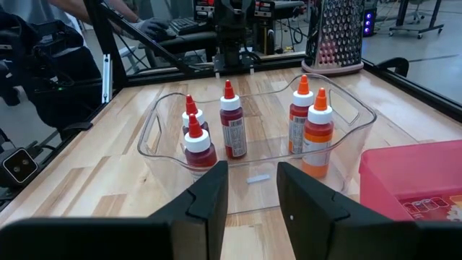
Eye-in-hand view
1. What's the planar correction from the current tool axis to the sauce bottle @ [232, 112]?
left by 1.0 cm, down by 3.3 cm
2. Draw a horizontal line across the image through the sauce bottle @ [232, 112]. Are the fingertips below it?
yes
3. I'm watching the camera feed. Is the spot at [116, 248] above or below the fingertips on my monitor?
below
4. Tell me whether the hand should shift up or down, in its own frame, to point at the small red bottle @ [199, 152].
down
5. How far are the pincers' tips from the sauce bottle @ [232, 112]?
approx. 21.7 cm
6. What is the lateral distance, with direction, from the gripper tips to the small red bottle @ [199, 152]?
left by 4.5 cm
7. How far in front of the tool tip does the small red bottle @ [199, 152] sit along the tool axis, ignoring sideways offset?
approx. 13.4 cm
